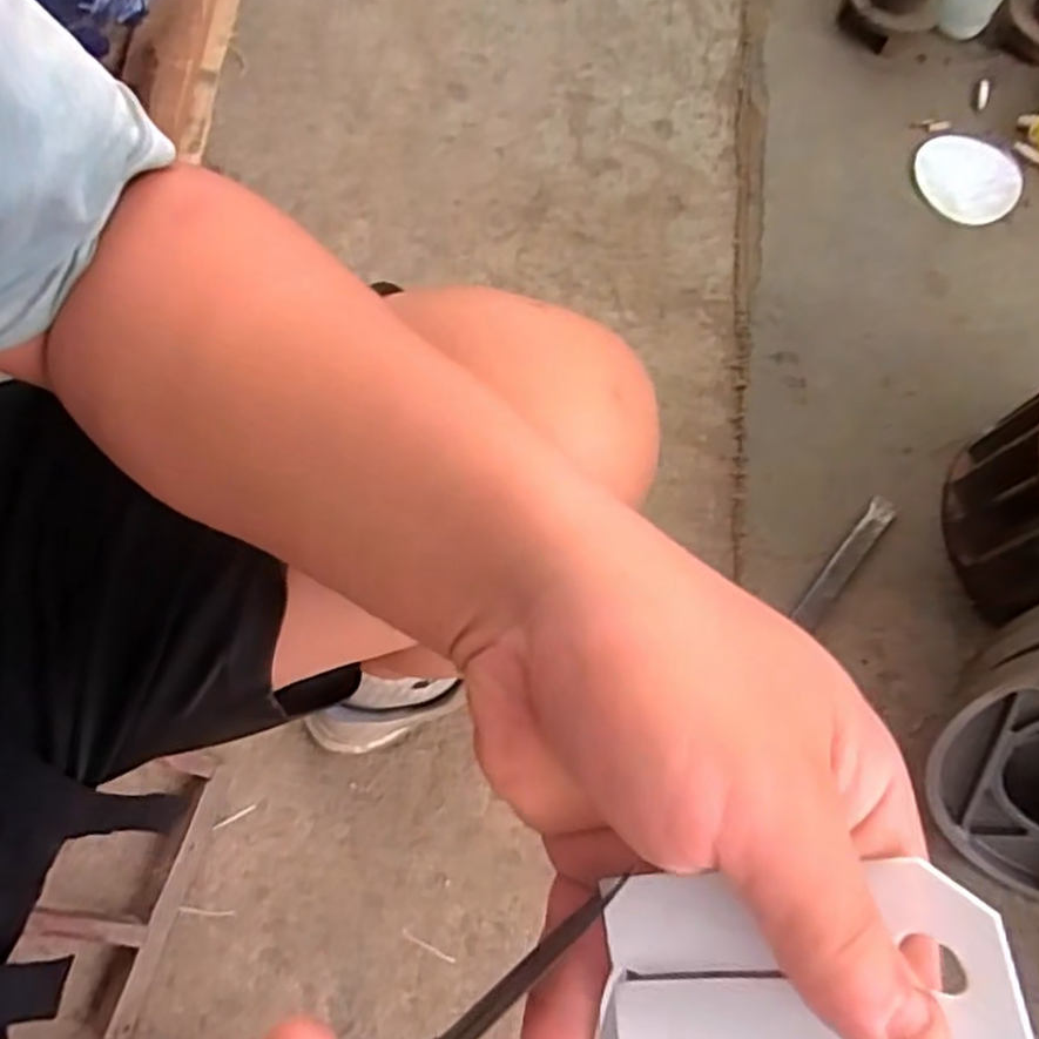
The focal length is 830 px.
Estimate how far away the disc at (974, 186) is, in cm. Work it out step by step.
Edge pixels: (911, 178), (1023, 178)
Actual size ~ 14.1 cm
Size in pixels = 1023 - 911 = 112 px
Depth = focal length * actual size / size in pixels = 830 * 14.1 / 112 = 104.5 cm
